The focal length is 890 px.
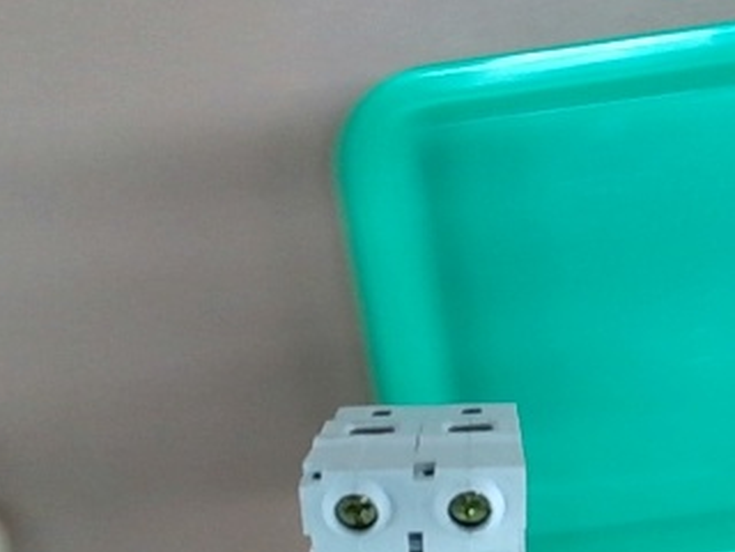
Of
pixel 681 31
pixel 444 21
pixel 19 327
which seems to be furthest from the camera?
pixel 19 327

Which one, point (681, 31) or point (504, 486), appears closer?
point (504, 486)

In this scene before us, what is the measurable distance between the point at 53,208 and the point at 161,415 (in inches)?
3.85

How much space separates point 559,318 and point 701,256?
0.065 m

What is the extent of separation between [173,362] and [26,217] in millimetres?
83

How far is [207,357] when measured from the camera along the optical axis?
396 millimetres

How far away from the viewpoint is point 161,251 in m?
0.386

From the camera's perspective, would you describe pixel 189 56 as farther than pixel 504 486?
Yes

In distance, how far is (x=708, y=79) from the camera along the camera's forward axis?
13.44 inches

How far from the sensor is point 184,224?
382 mm

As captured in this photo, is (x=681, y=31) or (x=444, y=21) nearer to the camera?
(x=681, y=31)

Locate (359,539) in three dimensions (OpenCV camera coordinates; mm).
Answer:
(-1, 43, 142)

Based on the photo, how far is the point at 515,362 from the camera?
382 millimetres

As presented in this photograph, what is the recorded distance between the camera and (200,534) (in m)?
0.419

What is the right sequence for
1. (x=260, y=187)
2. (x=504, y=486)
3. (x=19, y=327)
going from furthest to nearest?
(x=19, y=327) → (x=260, y=187) → (x=504, y=486)

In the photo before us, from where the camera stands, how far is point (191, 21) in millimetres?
362

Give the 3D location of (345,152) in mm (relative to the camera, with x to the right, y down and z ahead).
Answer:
(-8, -47, 357)

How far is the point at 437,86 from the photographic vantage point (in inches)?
13.42

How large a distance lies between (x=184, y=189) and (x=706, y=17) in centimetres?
21.8

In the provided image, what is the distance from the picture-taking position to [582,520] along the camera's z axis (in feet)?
1.306

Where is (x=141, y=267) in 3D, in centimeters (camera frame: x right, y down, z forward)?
(-9.3, -0.2, 38.8)

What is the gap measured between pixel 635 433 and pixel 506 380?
6.4 centimetres

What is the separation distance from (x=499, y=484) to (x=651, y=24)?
0.850ft
